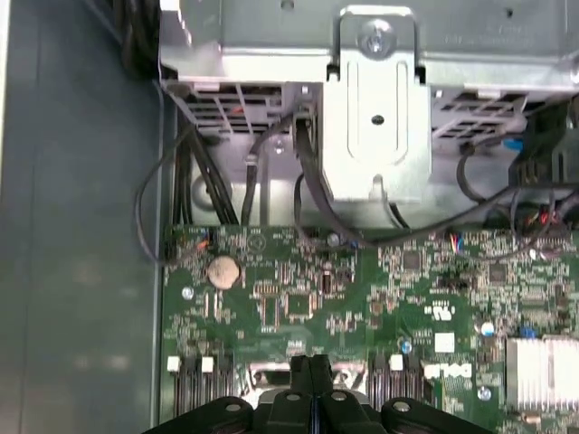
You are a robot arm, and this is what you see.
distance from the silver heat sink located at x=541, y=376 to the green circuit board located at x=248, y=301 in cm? 19.5 centimetres or so.
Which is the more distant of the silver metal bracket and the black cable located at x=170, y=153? The black cable is the farther one.
